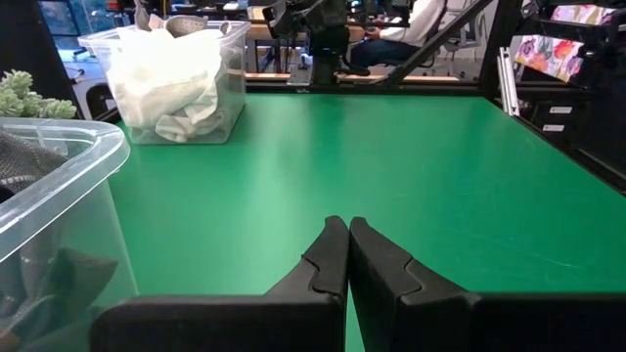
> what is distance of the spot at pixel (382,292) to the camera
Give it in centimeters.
Its depth is about 6.6cm.
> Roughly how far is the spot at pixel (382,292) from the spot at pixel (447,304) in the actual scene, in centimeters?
Best guess: 2.7cm.
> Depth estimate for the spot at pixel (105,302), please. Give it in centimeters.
It's about 21.7cm away.
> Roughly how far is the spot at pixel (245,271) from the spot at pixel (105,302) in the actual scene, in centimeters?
Close to 10.5cm.
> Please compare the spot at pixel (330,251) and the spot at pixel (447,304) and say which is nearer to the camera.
The spot at pixel (447,304) is nearer.
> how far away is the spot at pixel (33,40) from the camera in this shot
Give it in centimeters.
Its depth is about 134.6cm.
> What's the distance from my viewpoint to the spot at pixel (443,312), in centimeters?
Estimated at 4.1cm.
